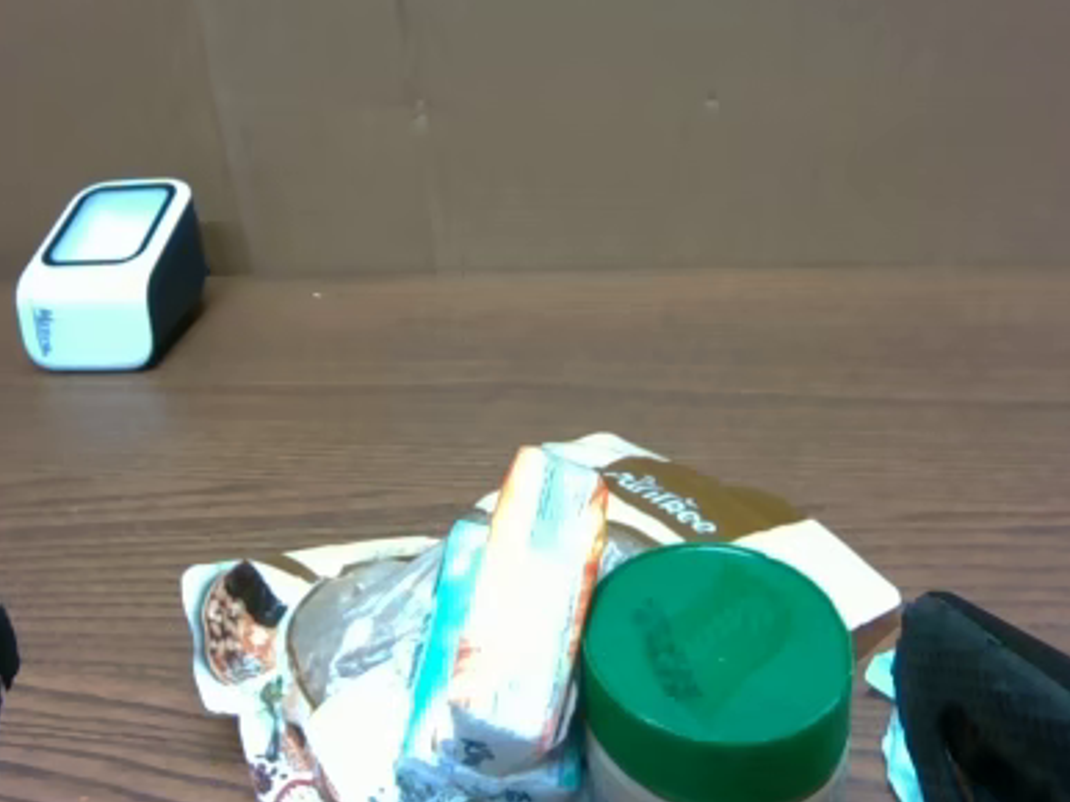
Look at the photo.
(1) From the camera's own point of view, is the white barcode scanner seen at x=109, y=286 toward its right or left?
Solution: left
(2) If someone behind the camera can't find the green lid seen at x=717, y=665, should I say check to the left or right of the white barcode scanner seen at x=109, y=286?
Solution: right
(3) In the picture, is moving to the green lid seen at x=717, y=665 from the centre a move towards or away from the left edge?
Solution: away from
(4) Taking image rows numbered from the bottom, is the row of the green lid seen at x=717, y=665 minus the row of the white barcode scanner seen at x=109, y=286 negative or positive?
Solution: negative
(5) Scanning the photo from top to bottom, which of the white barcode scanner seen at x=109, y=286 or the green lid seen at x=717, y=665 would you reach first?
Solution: the white barcode scanner
